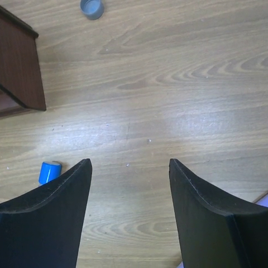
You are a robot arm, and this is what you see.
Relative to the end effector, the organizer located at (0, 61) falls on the left.
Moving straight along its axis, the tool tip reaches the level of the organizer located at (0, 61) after 16.3cm.
